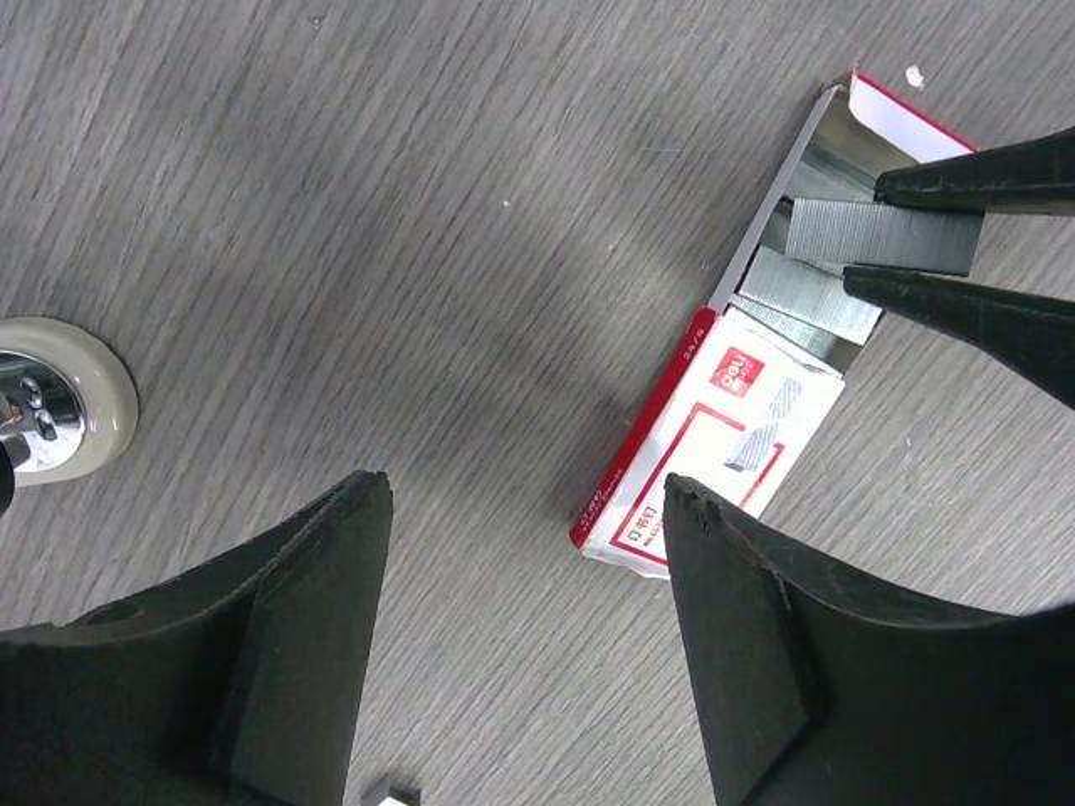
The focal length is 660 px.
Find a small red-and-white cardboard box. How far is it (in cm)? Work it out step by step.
Location: (741, 398)
Endpoints: (708, 305), (842, 382)
Size in the image = sqrt((842 - 708)^2 + (382 - 305)^2) = 155 px
Real size: about 3.8 cm
Distance = focal length * real size / size in the image = 660 * 3.8 / 155 = 16.2 cm
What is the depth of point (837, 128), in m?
0.141
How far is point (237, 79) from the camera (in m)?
0.132
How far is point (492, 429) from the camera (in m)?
0.165
